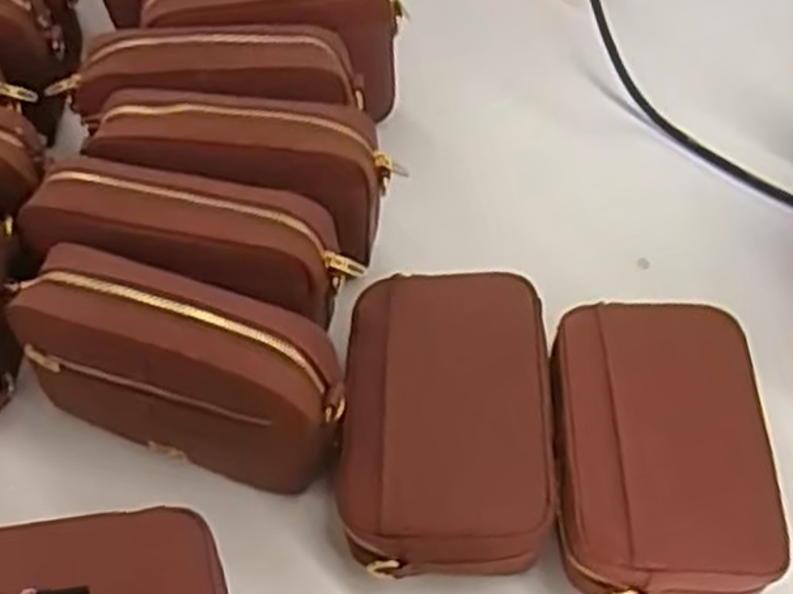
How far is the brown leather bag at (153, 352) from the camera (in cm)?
55.9
